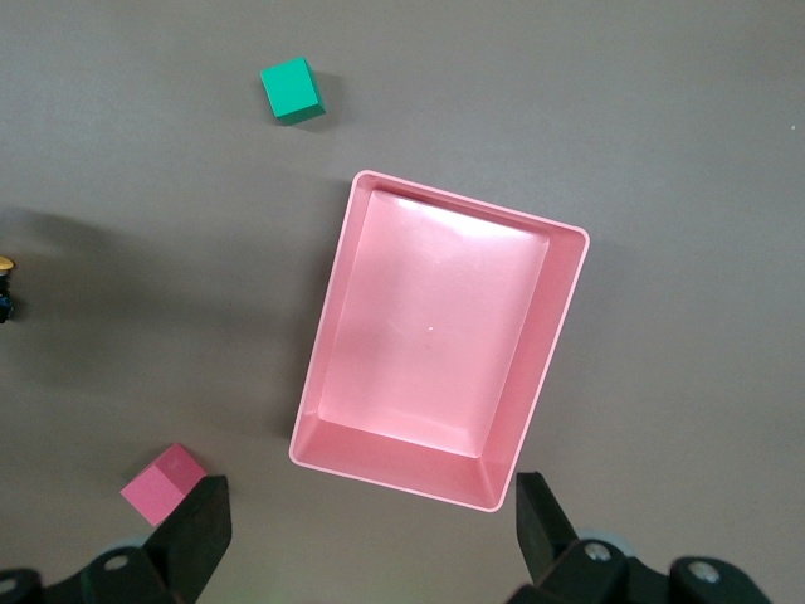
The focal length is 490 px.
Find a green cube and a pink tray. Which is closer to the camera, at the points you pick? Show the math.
Green cube: pixel (294, 97), depth ≈ 50.2 cm
Pink tray: pixel (450, 288), depth ≈ 58.8 cm
Comparison: 50.2 < 58.8
Closer to the camera: green cube
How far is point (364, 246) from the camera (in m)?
0.581
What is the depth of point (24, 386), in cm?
62.2
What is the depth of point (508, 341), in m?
0.598
